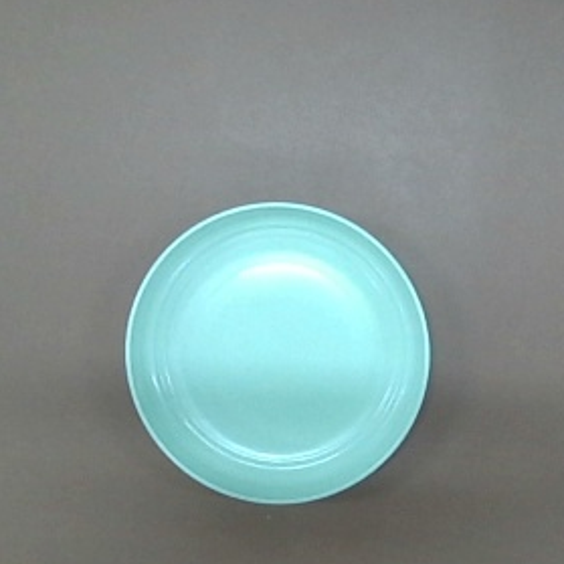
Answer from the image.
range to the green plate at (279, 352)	0.53m.
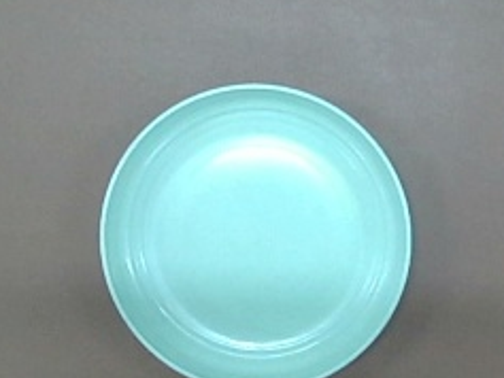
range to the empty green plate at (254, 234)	0.54m.
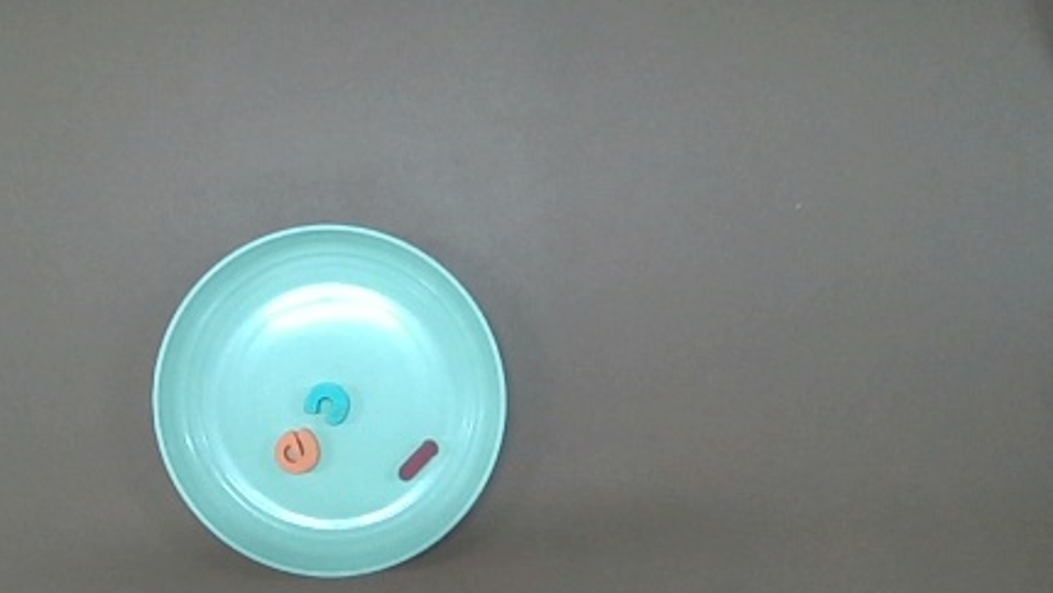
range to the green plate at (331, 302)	0.54m.
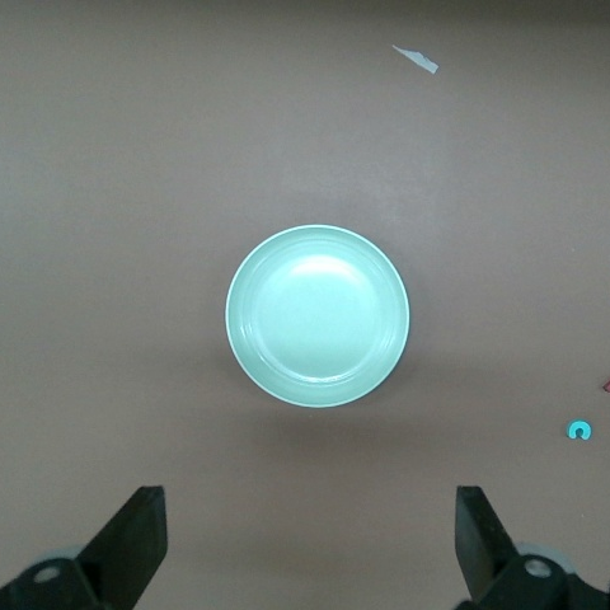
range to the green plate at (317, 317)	0.55m.
